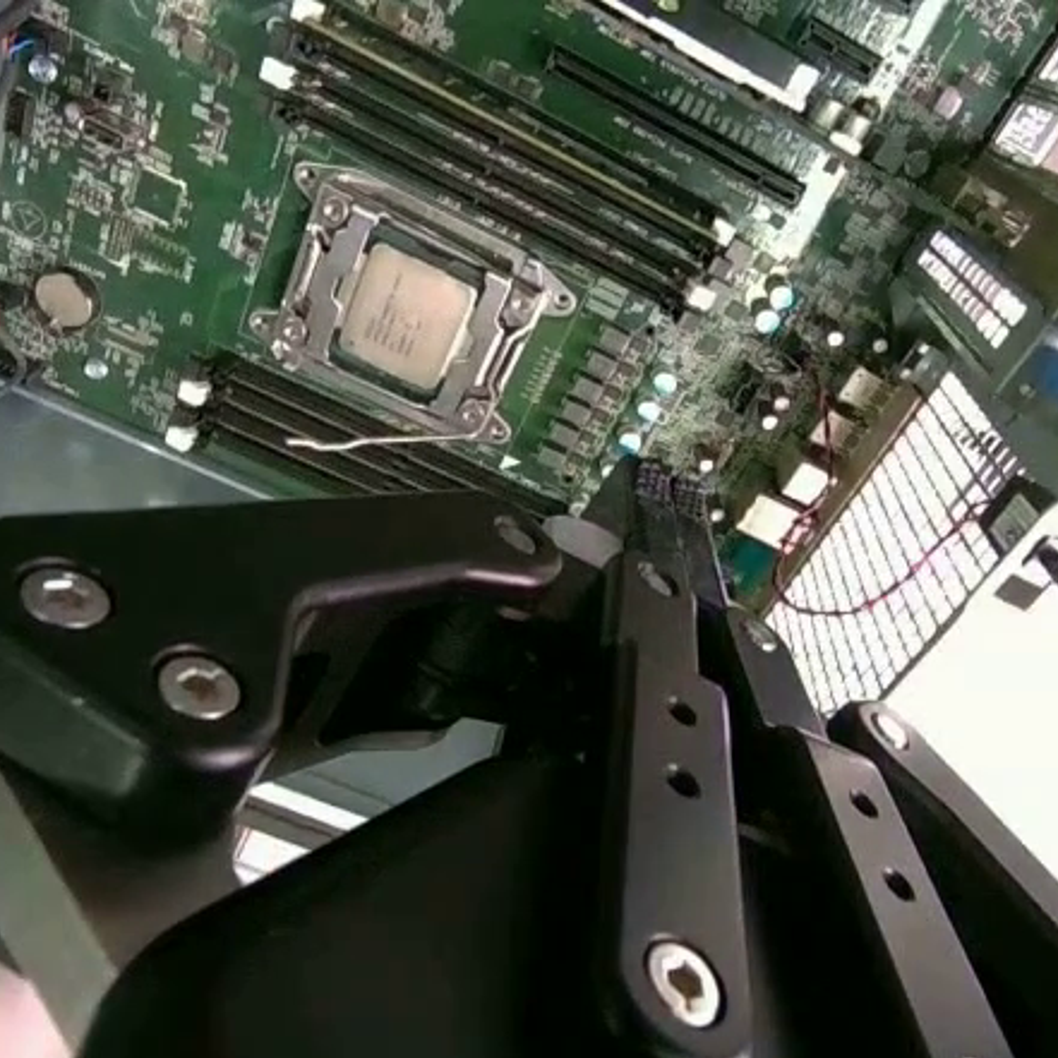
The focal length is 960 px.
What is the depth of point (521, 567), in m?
0.108
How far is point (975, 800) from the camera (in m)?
0.113
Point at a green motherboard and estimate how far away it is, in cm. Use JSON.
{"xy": [344, 245], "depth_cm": 32.0}
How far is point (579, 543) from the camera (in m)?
0.132
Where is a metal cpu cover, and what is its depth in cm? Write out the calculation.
Location: (413, 310)
Edge pixels: (363, 399), (447, 211)
Apparent size = √((447 − 363)² + (399 − 211)²) = 206 px
True size ≈ 7.6 cm
Depth = focal length × true size ÷ apparent size = 960 × 7.6 ÷ 206 = 35.4 cm
